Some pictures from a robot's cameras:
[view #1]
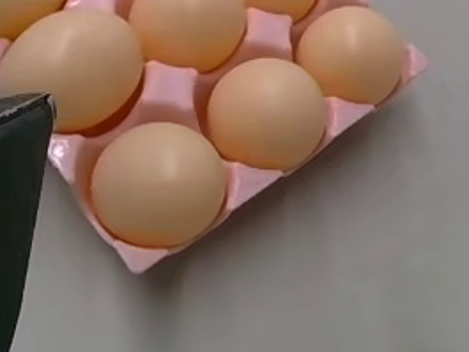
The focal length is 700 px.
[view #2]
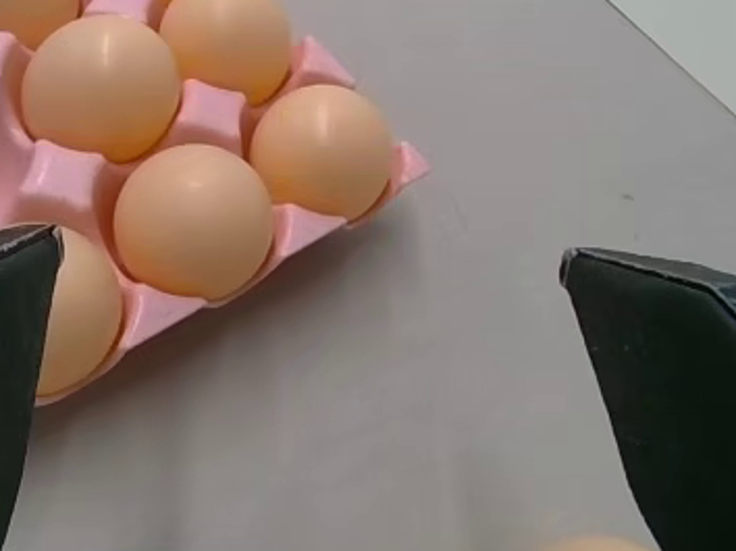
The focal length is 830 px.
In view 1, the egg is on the left.
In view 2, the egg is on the left.
